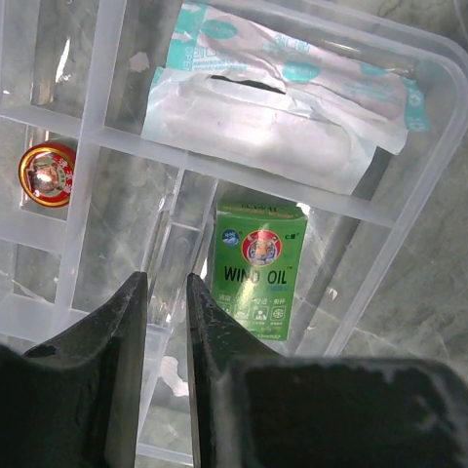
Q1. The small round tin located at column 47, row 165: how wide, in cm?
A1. Roughly 2.1 centimetres.

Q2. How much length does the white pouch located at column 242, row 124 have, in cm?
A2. Roughly 8.2 centimetres.

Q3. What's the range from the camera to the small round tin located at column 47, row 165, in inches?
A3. Roughly 5.9 inches.

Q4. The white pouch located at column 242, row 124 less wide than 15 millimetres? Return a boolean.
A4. False

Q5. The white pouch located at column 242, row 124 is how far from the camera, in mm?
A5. Roughly 134 millimetres.

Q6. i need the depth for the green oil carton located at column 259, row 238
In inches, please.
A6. Roughly 5.6 inches.

